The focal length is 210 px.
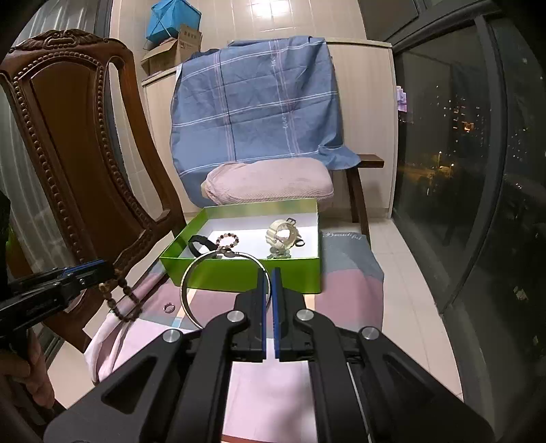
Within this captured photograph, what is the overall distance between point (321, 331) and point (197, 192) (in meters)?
1.076

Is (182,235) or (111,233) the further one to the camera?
(182,235)

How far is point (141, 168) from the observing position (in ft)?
3.742

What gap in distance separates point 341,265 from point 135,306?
1.237 ft

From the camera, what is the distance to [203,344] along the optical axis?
6.2 centimetres

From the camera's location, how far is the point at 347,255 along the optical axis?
36.3 centimetres

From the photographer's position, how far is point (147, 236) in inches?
14.88

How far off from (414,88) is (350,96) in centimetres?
36.2

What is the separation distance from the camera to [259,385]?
0.191m

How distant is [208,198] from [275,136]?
616mm

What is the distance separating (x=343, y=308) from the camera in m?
0.271

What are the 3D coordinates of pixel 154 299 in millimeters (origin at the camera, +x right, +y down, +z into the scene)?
(-218, 147, 334)

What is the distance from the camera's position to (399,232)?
1.097m

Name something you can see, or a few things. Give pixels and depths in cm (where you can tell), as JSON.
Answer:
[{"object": "green box", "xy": [239, 276], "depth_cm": 31.4}, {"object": "thin silver bangle", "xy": [191, 283]}]

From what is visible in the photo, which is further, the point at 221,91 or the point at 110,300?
the point at 221,91

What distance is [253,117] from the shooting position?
1.020 metres

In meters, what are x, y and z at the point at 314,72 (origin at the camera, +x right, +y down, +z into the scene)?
(0.229, -0.767, 0.867)

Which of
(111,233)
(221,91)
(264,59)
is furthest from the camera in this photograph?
(221,91)
